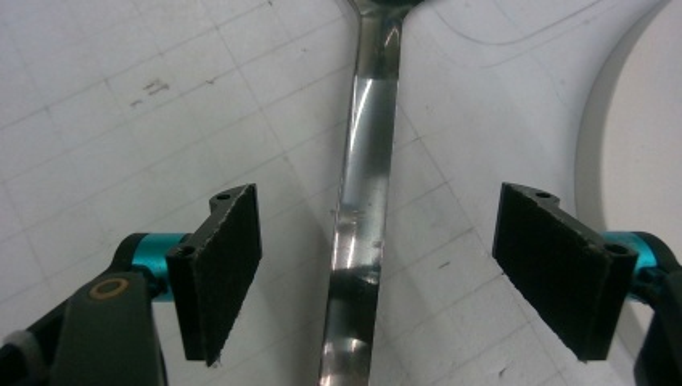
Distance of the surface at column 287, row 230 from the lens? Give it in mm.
128 mm
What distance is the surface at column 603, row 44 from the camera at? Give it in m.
0.142 m
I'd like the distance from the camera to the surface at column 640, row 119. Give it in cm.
12.5 cm
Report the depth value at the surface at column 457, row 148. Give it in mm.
134 mm
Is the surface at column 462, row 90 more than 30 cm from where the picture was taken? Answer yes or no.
no
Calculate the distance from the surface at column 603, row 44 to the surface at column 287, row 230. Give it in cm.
14.8 cm
